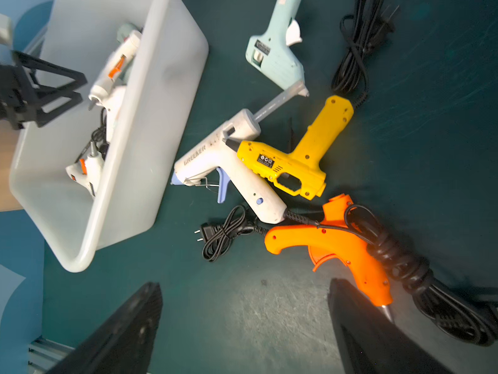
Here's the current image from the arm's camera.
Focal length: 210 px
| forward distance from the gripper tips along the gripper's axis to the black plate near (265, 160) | 16.9 cm |
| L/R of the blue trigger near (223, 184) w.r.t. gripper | left |
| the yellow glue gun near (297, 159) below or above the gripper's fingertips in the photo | above |
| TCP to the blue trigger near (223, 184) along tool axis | 20.2 cm |
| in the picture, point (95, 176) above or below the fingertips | above |
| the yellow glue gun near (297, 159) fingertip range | 17.8 cm |
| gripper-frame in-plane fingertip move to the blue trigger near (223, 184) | left: 2.7 cm, then down: 5.5 cm |
